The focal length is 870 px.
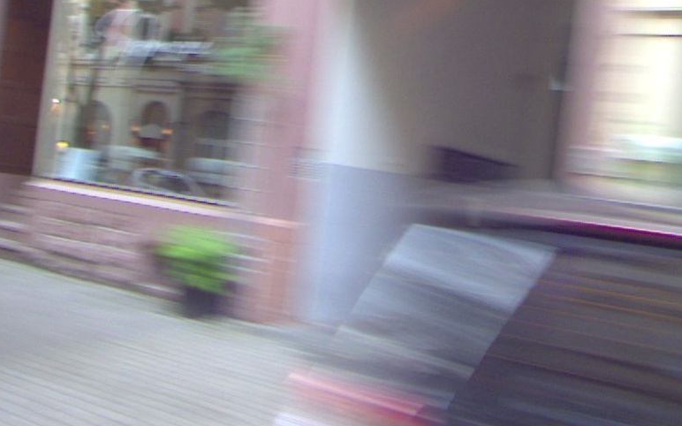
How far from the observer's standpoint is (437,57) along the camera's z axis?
9925mm

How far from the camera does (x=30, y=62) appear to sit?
37.1 feet

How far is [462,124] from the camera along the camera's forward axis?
1059 centimetres

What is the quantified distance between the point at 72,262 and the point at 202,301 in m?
2.38

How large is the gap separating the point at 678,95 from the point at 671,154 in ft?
1.28

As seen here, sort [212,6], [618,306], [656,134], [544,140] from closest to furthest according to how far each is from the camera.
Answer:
[618,306]
[656,134]
[544,140]
[212,6]

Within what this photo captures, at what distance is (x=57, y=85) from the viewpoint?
33.0 feet

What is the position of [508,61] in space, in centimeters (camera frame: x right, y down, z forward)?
(224, -193, 1147)

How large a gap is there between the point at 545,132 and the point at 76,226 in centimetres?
658

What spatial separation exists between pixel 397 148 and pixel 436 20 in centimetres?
152

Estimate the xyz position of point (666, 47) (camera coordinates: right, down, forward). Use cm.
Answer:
(226, -110, 593)

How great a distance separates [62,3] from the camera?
11582mm

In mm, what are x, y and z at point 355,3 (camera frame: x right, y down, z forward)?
(153, -1972, 8530)

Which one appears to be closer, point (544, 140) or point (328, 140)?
point (328, 140)

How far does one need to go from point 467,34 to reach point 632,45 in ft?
14.6

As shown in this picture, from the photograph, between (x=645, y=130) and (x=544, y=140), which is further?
(x=544, y=140)

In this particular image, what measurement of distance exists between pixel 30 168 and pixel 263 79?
4.97 meters

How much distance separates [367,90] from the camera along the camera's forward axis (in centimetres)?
881

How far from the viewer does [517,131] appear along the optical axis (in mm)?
11910

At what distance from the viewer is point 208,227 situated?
837 centimetres

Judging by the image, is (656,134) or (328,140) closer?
(656,134)

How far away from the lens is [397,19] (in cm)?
917

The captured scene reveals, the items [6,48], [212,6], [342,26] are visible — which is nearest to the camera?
[342,26]
